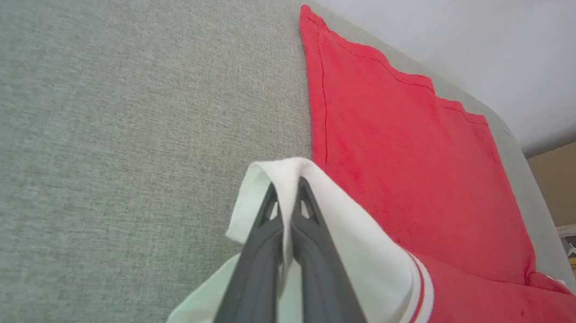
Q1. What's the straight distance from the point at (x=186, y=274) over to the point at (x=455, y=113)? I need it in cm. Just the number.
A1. 37.0

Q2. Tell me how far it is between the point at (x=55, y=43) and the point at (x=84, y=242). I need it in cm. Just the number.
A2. 10.8

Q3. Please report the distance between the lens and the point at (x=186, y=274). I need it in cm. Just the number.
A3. 13.2

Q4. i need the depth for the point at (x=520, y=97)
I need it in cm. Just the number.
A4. 69.0

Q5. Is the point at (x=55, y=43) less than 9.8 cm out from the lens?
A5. No

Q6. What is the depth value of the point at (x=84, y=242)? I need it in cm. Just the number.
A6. 11.7

